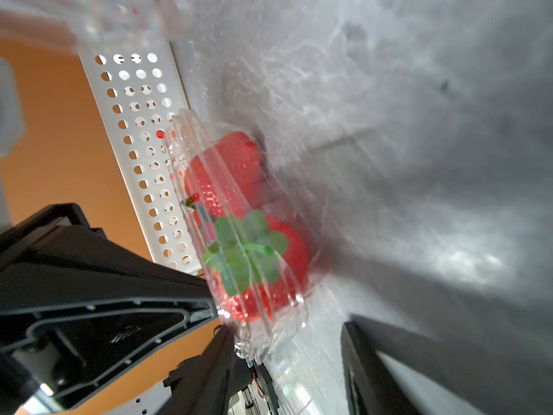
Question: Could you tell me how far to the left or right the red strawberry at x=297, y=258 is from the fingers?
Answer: 0.2 centimeters to the right

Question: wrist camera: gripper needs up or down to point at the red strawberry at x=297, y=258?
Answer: Up

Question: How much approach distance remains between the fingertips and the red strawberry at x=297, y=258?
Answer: 0.9 centimeters

